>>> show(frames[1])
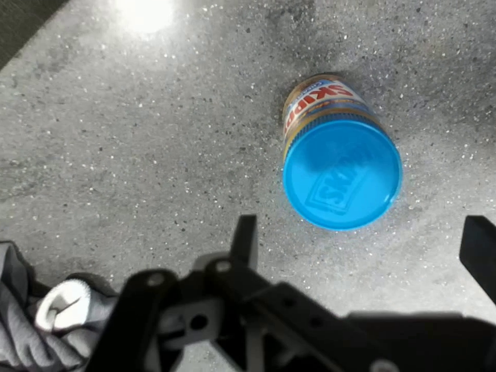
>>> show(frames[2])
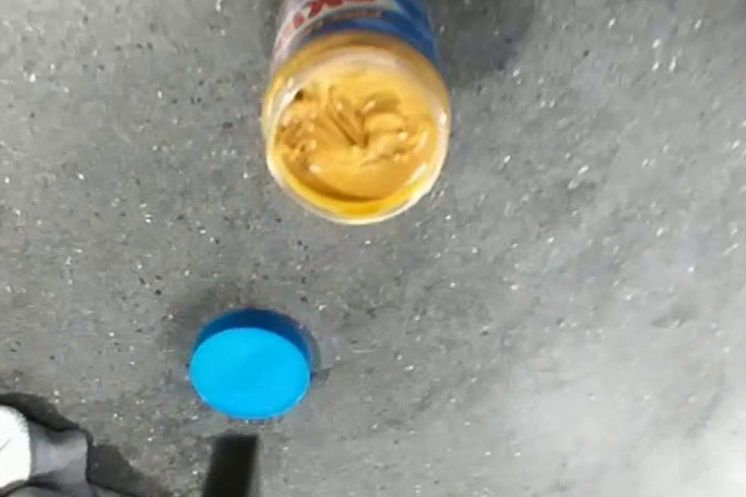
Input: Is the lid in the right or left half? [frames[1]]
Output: Right.
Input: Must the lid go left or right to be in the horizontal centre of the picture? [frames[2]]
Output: Right.
